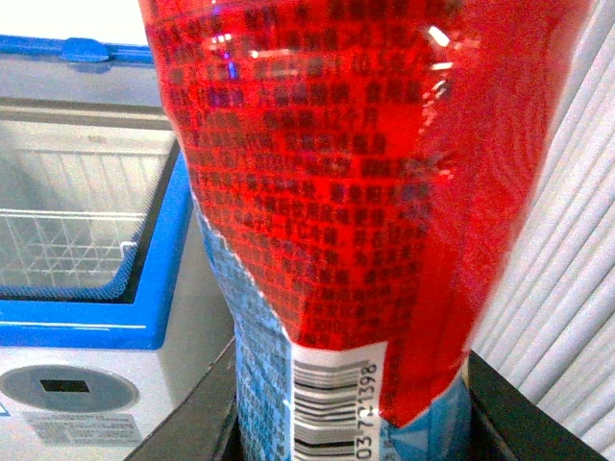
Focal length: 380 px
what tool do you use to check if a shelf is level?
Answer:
a spirit level
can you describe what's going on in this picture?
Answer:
a large shiny item is held up close to the camera, with dark gripper fingers on either side at the bottom. behind it on the left is a pale boxy unit with a bright trim and wire racks inside. pale ridged material fills the right side.
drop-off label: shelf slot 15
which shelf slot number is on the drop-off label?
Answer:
the label says shelf slot 15.
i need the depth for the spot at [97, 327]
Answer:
roughly 28.7cm
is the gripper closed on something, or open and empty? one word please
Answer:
closed
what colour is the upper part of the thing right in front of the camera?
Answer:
the upper part is red.
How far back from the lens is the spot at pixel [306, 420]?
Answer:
roughly 5.8cm
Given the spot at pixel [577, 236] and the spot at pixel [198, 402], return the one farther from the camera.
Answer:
the spot at pixel [577, 236]
